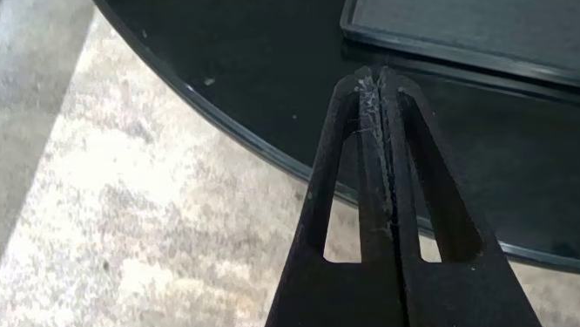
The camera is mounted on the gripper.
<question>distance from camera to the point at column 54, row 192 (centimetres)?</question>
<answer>around 79.2 centimetres</answer>
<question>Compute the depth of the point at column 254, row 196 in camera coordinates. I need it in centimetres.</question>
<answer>around 76.2 centimetres</answer>
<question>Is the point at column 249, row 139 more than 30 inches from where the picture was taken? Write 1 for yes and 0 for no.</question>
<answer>0</answer>
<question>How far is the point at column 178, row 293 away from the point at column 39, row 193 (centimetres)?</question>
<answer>around 24.2 centimetres</answer>
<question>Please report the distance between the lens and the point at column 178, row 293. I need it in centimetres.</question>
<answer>around 73.9 centimetres</answer>
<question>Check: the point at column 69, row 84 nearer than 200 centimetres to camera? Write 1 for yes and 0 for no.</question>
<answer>1</answer>
